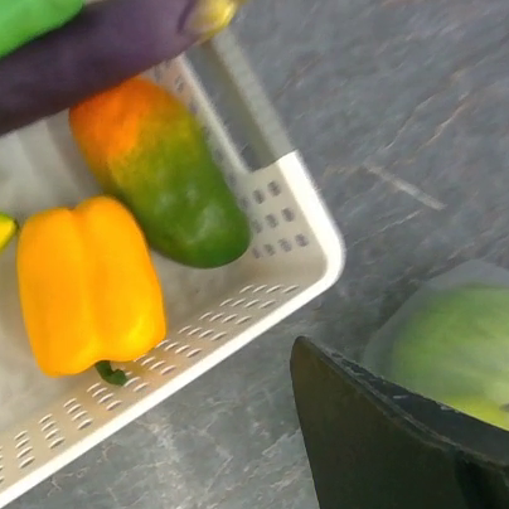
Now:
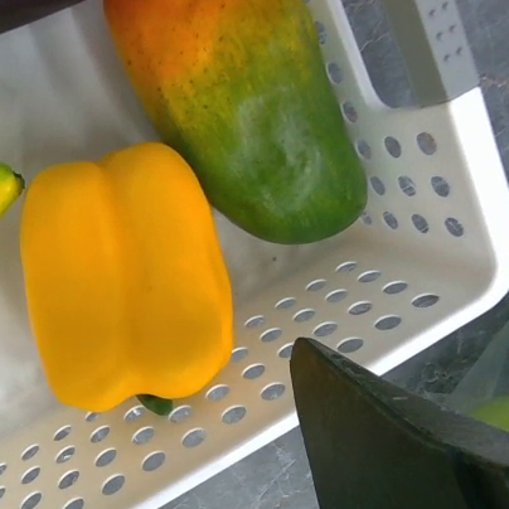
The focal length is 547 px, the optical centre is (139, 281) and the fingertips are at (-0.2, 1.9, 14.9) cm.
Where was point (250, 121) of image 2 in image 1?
[164, 181]
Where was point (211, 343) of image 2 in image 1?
[147, 317]
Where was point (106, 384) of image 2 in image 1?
[76, 353]
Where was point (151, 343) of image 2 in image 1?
[107, 319]
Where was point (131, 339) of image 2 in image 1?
[93, 320]
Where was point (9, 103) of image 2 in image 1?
[5, 184]
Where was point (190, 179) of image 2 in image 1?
[129, 217]
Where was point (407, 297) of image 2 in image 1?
[281, 291]
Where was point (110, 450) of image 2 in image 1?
[82, 411]
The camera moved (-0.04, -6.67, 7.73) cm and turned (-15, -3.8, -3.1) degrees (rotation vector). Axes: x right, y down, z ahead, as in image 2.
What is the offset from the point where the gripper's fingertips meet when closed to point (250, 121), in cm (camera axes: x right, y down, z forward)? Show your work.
Match in image 1: (164, 181)
Lens distortion: small
With the camera's turn undone = (164, 181) rotated by (15, 3.8, 3.1) degrees = (215, 23)
Disparity in y = 23 - 121 = -98 px
Pixels from centre = 23 - 281 = -258 px
Depth = (focal length × move down - pixels from centre × move ahead) / disparity = (547 × (-6.67) - (-258) × 7.73) / (-98) = (-3648.49 - (-1994.34)) / (-98) = -1654.15 / (-98) = 16.9 cm
Right of the camera = (x - centre x) × depth / focal length = (250 - 139) × 16.9 / 547 = 3.4 cm
Down from the camera = (y - centre y) × depth / focal length = (121 - 281) × 16.9 / 547 = -4.9 cm
Offset = (right, down, depth) - fingertips = (3.4, -4.9, 16.9) - (-0.2, 1.9, 14.9) = (3.6, -6.8, 2.0) cm
Is that point where the fingertips would close? no
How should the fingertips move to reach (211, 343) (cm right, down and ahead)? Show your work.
Match in image 1: (147, 317)
Lens distortion: small
With the camera's turn undone = (147, 317) rotated by (15, 3.8, 3.1) degrees = (186, 174)
Disparity in y = 174 - 343 = -169 px
Pixels from centre = 174 - 281 = -107 px
Depth = (focal length × move down - pixels from centre × move ahead) / disparity = (547 × (-6.67) - (-107) × 7.73) / (-169) = (-3648.49 - (-827.11)) / (-169) = -2821.38 / (-169) = 16.7 cm
Right of the camera = (x - centre x) × depth / focal length = (211 - 139) × 16.7 / 547 = 2.2 cm
Down from the camera = (y - centre y) × depth / focal length = (343 - 281) × 16.7 / 547 = 1.9 cm
Offset = (right, down, depth) - fingertips = (2.2, 1.9, 16.7) - (-0.2, 1.9, 14.9) = (2.4, 0.0, 1.8) cm
Is that point where the fingertips would close? maybe
